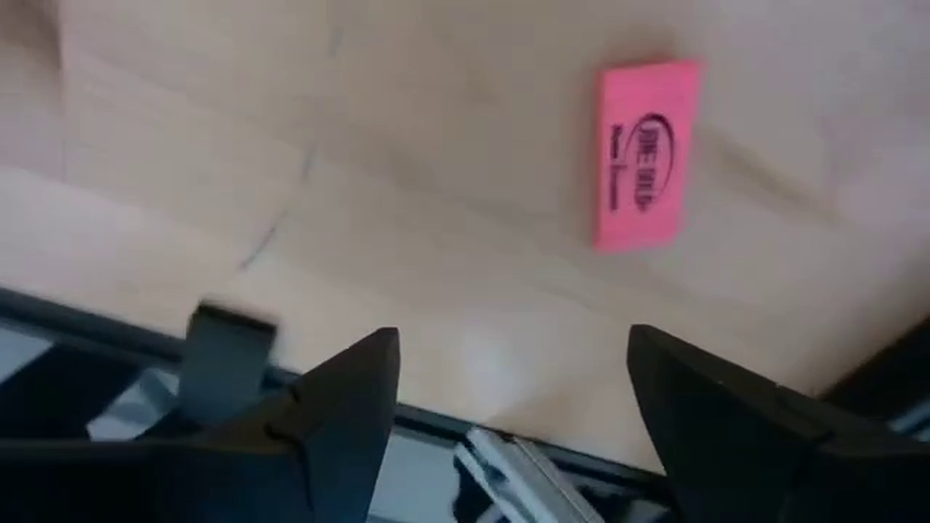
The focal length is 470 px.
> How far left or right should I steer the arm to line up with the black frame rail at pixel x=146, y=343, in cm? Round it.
12 cm to the left.
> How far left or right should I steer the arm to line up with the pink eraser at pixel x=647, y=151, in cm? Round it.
3 cm to the right.
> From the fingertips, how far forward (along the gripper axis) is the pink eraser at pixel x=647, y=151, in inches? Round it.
1 in.
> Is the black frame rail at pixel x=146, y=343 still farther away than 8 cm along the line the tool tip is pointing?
Nope.
